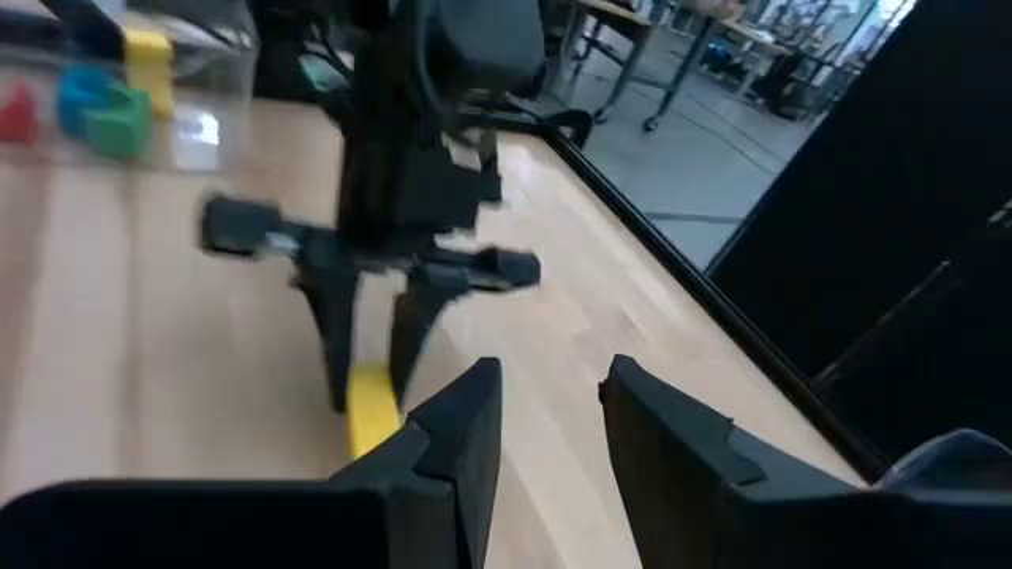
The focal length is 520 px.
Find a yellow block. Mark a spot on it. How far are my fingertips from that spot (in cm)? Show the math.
Where the fingertips would meet: pixel (560, 373), depth ≈ 10.9 cm
Yellow block: pixel (373, 418), depth ≈ 26.1 cm
Forward = object depth - fingertip depth = 26.1 - 10.9 = 15.2 cm
Right of the fingertips ≈ -8.0 cm
Down from the fingertips ≈ 4.8 cm
Straight-line distance = sqrt(forward^2 + right^2 + down^2) = sqrt(15.2^2 + (-8.0)^2 + 4.8^2) = 17.8 cm
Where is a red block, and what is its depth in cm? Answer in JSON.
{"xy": [19, 120], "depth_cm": 37.0}
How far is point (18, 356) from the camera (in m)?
0.26
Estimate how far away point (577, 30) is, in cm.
352.5
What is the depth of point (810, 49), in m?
4.75
